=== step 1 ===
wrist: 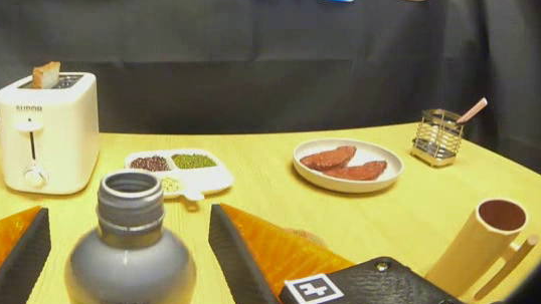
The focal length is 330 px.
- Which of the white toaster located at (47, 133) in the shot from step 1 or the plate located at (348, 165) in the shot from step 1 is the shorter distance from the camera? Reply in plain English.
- The white toaster is nearer.
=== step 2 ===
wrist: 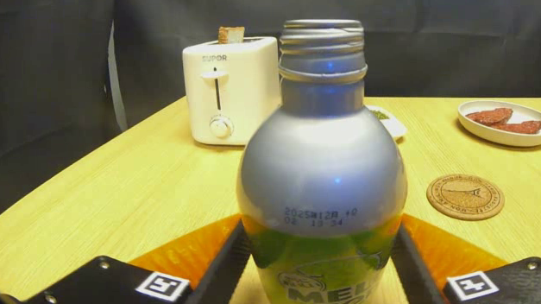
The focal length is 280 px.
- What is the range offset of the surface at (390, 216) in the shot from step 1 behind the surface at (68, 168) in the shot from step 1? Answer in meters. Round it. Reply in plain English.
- About 0.08 m.
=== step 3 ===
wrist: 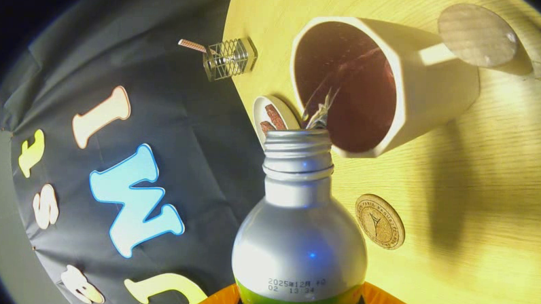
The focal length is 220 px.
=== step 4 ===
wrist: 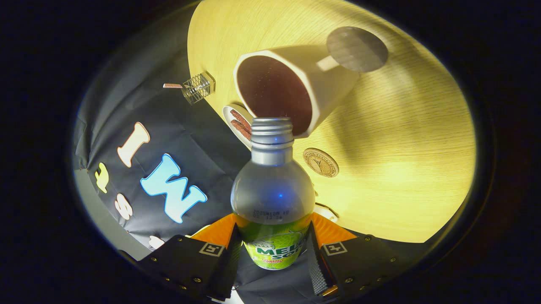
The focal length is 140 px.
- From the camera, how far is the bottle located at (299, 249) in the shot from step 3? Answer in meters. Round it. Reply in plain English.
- About 0.07 m.
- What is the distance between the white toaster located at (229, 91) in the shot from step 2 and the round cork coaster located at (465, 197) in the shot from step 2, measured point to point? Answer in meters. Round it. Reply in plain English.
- Estimated: 0.34 m.
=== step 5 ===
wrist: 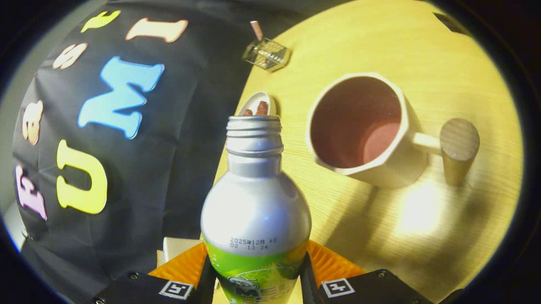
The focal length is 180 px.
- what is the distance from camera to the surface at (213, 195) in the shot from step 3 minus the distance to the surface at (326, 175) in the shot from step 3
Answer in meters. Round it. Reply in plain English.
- Close to 0.58 m.
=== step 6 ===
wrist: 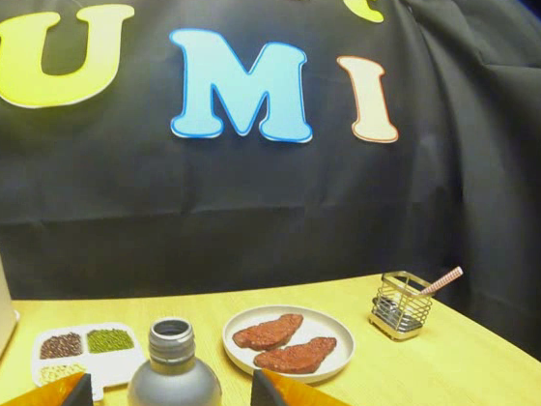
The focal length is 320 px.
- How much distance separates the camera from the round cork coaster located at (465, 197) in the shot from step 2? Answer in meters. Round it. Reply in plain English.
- It's roughly 0.26 m from the lens.
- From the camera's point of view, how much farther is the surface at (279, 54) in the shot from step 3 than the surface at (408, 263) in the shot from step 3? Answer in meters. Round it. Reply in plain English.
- About 0.17 m.
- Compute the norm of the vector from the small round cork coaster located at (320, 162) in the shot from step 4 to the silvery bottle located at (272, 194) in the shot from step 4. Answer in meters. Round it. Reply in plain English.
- I'd say 0.26 m.
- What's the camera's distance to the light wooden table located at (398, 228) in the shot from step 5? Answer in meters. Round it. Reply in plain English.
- Roughly 0.15 m from the viewpoint.
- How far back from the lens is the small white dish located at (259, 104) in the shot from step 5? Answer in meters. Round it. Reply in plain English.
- Around 0.47 m.
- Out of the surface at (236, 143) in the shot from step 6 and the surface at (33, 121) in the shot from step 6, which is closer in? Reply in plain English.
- It's the surface at (33, 121) in the shot from step 6.
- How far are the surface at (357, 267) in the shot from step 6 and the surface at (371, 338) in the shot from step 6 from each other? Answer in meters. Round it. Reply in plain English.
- Somewhere around 0.38 m.
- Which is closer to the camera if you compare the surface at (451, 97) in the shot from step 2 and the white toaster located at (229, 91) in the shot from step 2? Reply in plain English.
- The white toaster located at (229, 91) in the shot from step 2, it seems.
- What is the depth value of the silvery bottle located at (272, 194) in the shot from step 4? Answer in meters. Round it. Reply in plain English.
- The silvery bottle located at (272, 194) in the shot from step 4 sits about 0.08 m away.
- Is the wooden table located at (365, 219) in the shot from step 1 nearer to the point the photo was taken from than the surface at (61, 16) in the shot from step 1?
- yes
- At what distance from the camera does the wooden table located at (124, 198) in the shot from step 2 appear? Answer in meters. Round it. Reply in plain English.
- Estimated at 0.33 m.
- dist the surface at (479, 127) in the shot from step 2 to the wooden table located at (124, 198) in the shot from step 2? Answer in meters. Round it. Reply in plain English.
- Estimated: 0.54 m.
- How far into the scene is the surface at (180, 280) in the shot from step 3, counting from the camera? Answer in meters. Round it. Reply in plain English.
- About 0.58 m from the camera.
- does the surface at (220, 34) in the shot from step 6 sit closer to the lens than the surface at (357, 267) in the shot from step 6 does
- yes
